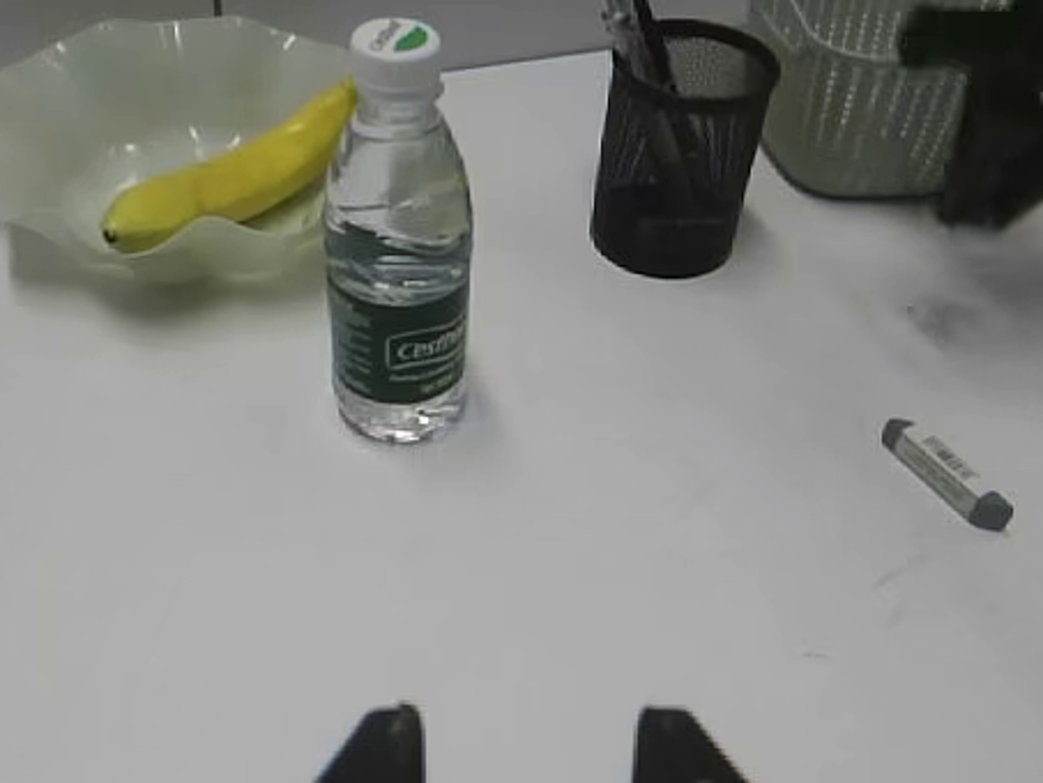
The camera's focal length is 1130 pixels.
> If this photo were rotated 360 degrees, which side would the banana be on, left or right?
Options: left | right
left
> To correct an aim that landed on the bottle at [399, 252] when the banana was the target, which way in the image should it move, left or right?
Options: left | right
left
> In which direction, right or left, would the pen holder at [680, 169] travel across the frame if it were taken away from the middle?
Options: left | right
right
